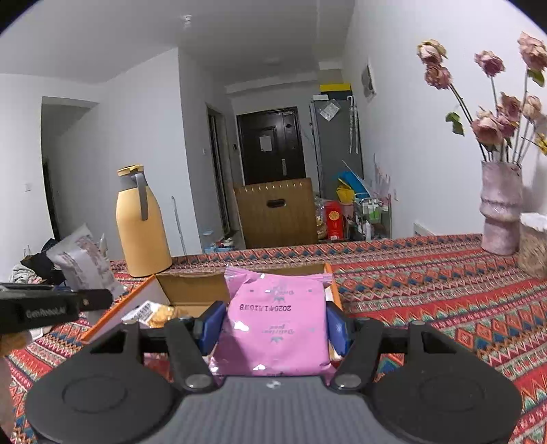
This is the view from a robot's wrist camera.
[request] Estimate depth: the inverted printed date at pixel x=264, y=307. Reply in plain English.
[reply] Somewhere near 124 mm.
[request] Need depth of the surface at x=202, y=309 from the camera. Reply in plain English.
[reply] Depth: 443 mm.
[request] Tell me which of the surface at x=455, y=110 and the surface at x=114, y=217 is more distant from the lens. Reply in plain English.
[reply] That would be the surface at x=114, y=217.
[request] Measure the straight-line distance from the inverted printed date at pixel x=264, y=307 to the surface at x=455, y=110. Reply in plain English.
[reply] The distance is about 1125 mm.
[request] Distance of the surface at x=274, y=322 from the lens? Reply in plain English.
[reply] Approximately 117 mm.
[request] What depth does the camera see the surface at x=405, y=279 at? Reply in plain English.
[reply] Depth: 455 mm.
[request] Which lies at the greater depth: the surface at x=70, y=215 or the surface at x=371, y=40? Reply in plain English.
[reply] It's the surface at x=70, y=215.
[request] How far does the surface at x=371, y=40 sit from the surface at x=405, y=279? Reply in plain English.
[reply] I'd say 2069 mm.
